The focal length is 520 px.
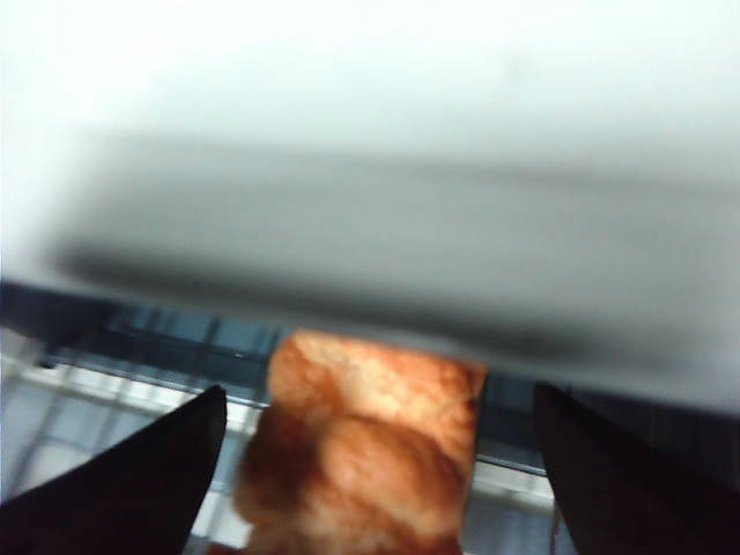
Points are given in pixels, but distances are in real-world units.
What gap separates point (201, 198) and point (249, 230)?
0.011 m

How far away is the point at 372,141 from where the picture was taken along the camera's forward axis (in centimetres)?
8.7

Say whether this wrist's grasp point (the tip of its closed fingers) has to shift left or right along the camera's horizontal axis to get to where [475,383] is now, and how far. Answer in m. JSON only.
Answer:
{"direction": "right", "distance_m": 0.021}

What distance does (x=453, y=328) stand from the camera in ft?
0.364

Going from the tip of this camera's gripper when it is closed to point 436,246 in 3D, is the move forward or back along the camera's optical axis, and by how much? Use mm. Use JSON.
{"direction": "back", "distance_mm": 24}

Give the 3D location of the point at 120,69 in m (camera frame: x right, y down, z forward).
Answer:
(-0.044, -0.035, 0.089)

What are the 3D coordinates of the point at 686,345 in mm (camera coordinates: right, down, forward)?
(59, 13, 101)

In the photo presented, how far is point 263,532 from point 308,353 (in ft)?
0.125

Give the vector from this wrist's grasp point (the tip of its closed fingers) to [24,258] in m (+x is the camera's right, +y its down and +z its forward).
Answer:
(-0.091, -0.034, 0.009)

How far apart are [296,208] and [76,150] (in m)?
0.045

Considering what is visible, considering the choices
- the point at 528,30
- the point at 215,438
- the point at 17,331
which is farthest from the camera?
the point at 17,331

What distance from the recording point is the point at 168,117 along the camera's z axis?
0.305 ft

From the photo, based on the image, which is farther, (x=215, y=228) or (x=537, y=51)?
(x=215, y=228)

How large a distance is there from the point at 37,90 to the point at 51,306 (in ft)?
0.523

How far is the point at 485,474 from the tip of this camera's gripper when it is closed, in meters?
0.068

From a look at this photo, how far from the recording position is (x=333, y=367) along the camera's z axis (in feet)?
0.387

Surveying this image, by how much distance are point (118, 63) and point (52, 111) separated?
0.021m

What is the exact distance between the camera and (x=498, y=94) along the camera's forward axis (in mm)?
78

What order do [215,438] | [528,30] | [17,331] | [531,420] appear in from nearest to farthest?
[528,30], [215,438], [531,420], [17,331]

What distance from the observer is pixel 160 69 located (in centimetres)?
8.7

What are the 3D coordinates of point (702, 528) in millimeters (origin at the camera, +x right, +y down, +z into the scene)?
(42, 33, 68)

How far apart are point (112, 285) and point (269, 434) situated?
5.4 cm

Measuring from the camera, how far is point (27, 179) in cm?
11.2

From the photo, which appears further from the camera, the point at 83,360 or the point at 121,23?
the point at 83,360

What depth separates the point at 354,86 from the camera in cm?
8.2

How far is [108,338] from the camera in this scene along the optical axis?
23.3 centimetres

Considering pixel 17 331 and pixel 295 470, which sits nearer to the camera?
pixel 295 470
